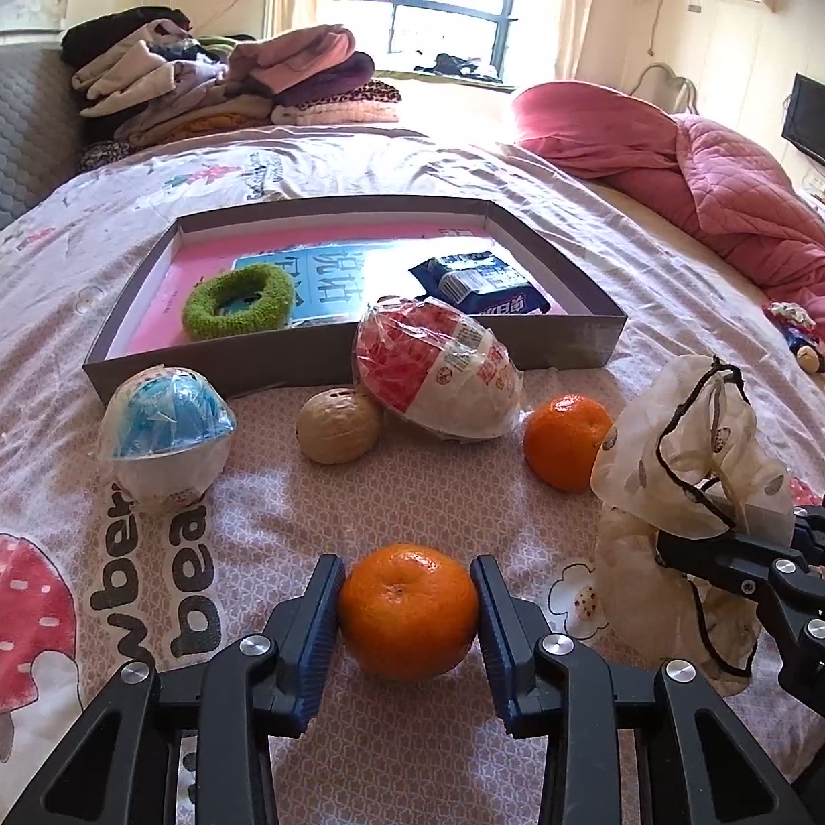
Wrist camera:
Prompt: If the robot exchanged the positions of the green scrunchie and the blue packet seen at [480, 283], would the green scrunchie appear on the right or left of the blue packet seen at [480, 283]?
Response: Right

Prompt: Would the orange seen at [408, 619] need a longer hook than the green scrunchie to pull it in to the camera?
Response: No

Prompt: Would the horizontal pixel coordinate of the centre be smaller than that of the green scrunchie?
Response: No

Prompt: If each half of the frame held a separate inventory, which half's inventory, left or right, would contain the blue-and-white wrapped ball?
Response: Left

Prompt: Which edge should a side-to-side scan start from, right or left, if the walnut is meant to come after the blue-and-white wrapped ball?
Response: Left

Prompt: Does the orange seen at [408, 619] miss out on being the more distant of it and the green scrunchie from the lens?
Response: Yes

